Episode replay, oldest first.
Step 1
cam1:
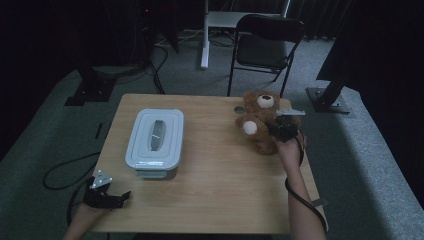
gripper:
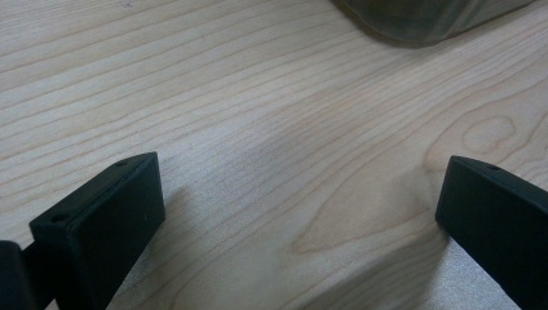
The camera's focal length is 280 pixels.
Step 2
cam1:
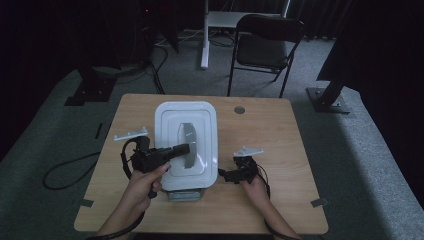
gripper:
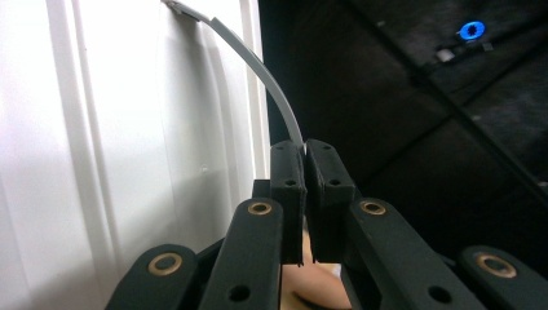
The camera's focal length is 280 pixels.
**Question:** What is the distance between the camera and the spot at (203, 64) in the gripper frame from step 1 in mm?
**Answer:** 125

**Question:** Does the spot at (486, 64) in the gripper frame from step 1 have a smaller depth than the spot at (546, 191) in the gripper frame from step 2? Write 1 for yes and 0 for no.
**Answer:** 1

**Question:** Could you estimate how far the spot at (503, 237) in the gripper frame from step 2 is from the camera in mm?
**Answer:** 1141

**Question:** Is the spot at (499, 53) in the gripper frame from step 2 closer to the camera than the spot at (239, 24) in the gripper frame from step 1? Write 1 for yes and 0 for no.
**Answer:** 0

